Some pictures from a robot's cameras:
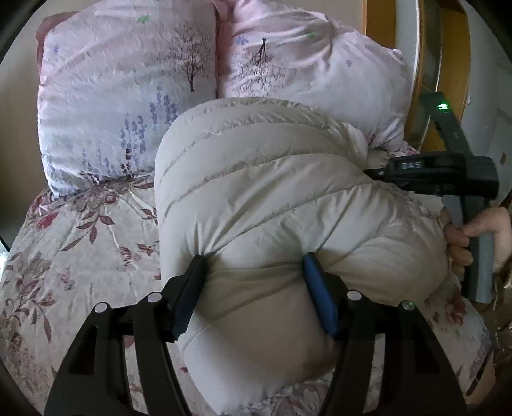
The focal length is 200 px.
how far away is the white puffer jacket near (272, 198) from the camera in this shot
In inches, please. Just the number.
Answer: 4.4
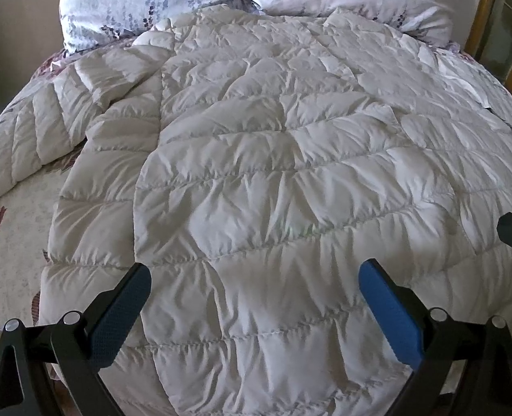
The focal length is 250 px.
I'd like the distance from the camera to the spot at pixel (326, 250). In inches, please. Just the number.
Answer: 4.9
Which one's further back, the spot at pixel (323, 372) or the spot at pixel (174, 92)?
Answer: spot at pixel (174, 92)
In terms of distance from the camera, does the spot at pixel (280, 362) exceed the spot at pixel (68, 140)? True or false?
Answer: False.
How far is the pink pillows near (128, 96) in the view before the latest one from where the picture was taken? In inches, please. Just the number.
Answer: 8.8
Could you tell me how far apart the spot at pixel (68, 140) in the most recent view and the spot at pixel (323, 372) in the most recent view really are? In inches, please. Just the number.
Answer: 11.2
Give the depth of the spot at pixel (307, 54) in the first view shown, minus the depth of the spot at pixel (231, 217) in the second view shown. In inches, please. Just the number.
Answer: 5.7
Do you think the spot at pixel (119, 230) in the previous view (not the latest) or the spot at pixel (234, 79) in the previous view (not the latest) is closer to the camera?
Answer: spot at pixel (119, 230) in the previous view (not the latest)
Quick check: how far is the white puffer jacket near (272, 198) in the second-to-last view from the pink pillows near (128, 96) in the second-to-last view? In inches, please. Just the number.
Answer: 11.4
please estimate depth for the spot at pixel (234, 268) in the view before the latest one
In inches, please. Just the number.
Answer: 3.9
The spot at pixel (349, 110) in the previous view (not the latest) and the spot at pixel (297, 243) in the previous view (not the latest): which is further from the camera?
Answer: spot at pixel (349, 110) in the previous view (not the latest)
